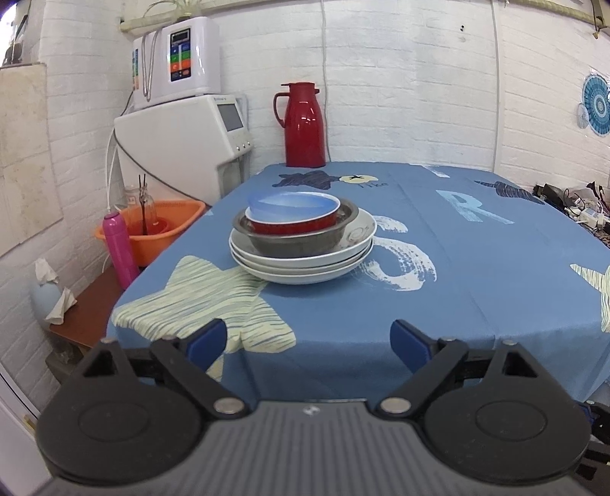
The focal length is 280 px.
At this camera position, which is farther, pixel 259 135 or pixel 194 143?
pixel 259 135

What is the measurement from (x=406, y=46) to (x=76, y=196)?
49.96 inches

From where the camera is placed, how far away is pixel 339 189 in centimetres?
67.1

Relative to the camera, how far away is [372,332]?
249 millimetres

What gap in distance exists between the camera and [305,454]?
0.045 m

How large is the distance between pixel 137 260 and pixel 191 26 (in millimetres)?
743

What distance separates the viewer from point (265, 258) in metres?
0.285

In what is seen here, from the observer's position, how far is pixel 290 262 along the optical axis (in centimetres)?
28.0

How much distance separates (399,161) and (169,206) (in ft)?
2.760

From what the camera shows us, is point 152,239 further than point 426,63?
No

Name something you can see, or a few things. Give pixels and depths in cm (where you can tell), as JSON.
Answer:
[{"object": "red thermos jug", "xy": [303, 126], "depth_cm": 86.6}, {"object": "grey metal bowl", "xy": [301, 244], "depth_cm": 28.3}, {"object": "orange basin", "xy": [156, 229]}, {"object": "blue tablecloth", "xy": [477, 275], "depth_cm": 32.1}, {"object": "red bowl", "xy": [294, 225], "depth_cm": 28.0}, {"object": "pale blue bowl", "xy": [294, 204]}]

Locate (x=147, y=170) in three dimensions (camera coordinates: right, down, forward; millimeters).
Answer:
(-576, -286, 830)

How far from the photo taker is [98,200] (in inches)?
32.10

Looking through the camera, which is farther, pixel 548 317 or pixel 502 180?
pixel 502 180

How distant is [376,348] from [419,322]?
0.177 feet

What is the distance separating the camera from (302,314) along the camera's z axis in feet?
0.904

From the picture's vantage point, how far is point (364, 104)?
35.87 inches

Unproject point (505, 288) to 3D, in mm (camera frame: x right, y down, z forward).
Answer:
(236, 43, 292)
